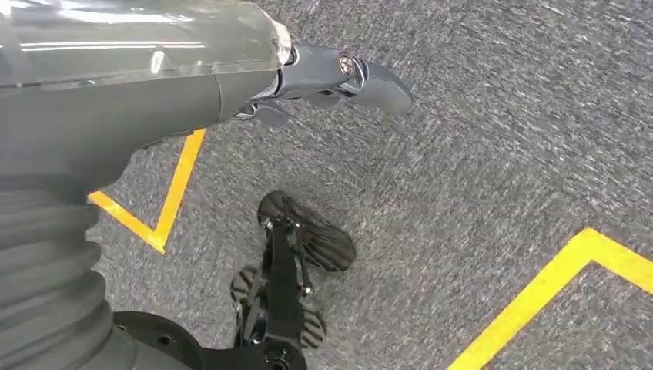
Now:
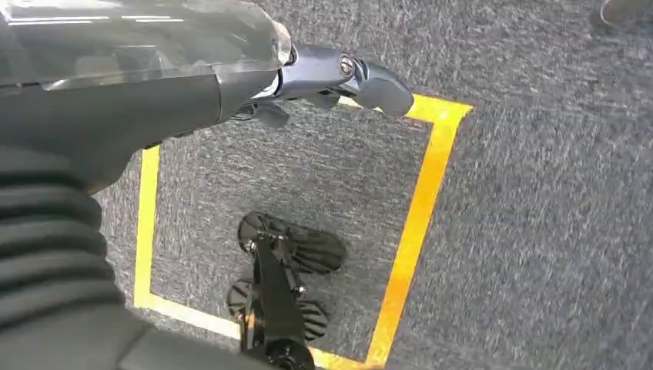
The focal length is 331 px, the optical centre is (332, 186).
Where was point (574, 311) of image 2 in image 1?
out of view
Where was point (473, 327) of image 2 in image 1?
out of view
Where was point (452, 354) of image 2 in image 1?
out of view
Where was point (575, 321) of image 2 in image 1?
out of view
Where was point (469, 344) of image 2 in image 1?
out of view
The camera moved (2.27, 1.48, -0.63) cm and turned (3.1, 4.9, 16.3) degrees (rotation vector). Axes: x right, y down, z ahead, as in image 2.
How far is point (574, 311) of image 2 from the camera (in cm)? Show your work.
Same point in image 1: out of view, so can't triangulate
Depth by eye ≈ 19.3 cm
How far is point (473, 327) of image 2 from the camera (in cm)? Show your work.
Same point in image 1: out of view, so can't triangulate
Depth by eye ≈ 20.0 cm
